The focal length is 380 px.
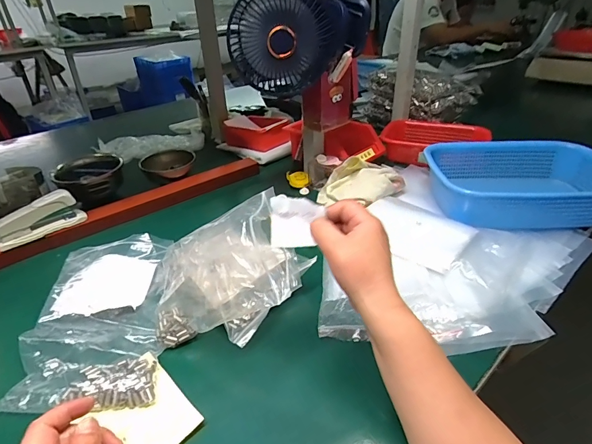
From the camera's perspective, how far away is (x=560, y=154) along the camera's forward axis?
67.1 centimetres

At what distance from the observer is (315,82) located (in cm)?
60.0

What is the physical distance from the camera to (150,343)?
16.99 inches

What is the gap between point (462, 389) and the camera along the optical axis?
315mm

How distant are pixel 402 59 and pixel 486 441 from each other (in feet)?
2.548

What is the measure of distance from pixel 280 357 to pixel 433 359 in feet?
0.619

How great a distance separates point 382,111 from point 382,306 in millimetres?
759

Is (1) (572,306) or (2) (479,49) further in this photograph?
(2) (479,49)

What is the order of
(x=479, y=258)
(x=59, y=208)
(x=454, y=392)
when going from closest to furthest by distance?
(x=454, y=392) < (x=479, y=258) < (x=59, y=208)

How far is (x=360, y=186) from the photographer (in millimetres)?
651

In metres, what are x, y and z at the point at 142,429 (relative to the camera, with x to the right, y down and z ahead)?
(-0.143, 0.194, 0.352)

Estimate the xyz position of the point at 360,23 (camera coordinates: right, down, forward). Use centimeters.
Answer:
(9.9, -30.6, 58.0)

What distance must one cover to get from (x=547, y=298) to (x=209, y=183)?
0.610 metres

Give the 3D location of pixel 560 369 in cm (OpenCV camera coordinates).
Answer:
(87.2, 48.8, 124.4)

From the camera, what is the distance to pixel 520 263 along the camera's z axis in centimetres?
51.6

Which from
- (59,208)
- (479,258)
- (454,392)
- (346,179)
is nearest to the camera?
(454,392)

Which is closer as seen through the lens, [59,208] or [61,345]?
[61,345]

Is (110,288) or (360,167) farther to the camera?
(360,167)

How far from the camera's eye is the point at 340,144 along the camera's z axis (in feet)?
2.434

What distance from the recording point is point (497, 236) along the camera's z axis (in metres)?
0.538

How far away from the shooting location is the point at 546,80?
1486 millimetres

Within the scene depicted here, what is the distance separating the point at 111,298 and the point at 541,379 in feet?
4.661

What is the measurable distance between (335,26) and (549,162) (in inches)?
18.32
